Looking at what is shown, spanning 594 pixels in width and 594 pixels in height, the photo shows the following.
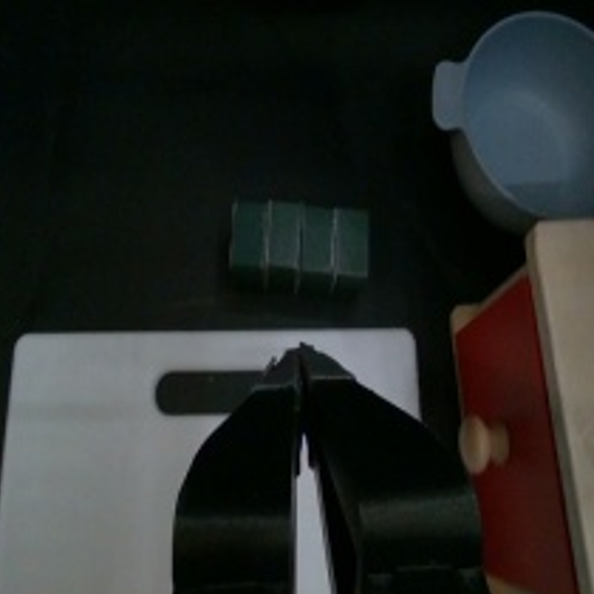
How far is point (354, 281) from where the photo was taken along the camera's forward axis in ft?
0.967

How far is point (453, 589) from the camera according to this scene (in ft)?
0.231

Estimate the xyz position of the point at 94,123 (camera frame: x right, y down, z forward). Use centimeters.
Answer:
(-16.0, -10.3, 34.7)

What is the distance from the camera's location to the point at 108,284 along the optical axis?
0.316 metres

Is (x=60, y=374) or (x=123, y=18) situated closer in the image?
(x=60, y=374)

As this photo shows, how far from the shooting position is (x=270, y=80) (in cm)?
36.6

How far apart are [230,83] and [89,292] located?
0.167 m

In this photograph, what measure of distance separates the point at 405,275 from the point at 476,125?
0.353 feet

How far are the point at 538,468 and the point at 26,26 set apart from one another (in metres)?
0.442

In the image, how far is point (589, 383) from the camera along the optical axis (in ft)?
0.673

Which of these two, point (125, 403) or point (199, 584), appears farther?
point (125, 403)

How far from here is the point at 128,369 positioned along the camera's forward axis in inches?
11.88

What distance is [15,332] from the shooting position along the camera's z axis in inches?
11.92

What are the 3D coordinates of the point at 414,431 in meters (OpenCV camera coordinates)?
(0.023, 0.020, 0.089)

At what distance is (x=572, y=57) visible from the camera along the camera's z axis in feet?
1.074

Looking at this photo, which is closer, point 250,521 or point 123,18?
point 250,521

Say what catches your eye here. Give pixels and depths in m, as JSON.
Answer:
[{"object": "tan box", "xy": [572, 309], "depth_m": 0.213}]

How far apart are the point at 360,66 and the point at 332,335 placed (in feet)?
0.576
